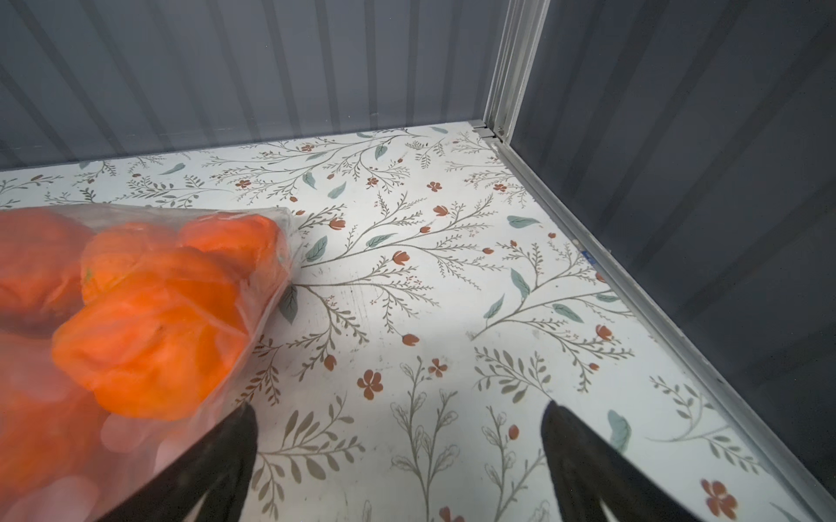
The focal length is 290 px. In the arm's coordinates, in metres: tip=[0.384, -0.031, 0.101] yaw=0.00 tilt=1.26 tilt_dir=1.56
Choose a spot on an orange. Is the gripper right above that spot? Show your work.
Orange: pixel (150, 343)
Where the gripper would land: (400, 483)
Offset right in the picture ≈ -0.112 m
Offset up in the picture ≈ 0.033 m
Picture right, in the arm's axes = (cos(yaw), sin(yaw)) = (cos(0.00), sin(0.00)) = (1.000, 0.000)
Picture up, in the arm's axes = (-sin(yaw), cos(yaw)) = (0.000, 1.000)
Move = offset right × picture right + offset up × picture up = -0.112 × (1.000, 0.000) + 0.033 × (0.000, 1.000) = (-0.112, 0.033) m
New position = tip + move = (0.384, -0.031) + (-0.112, 0.033) = (0.272, 0.002) m
Distance to move = √((-0.112)² + 0.033²) = 0.117 m
Lined up (within 0.02 m)? 0.117 ≥ 0.02, so no
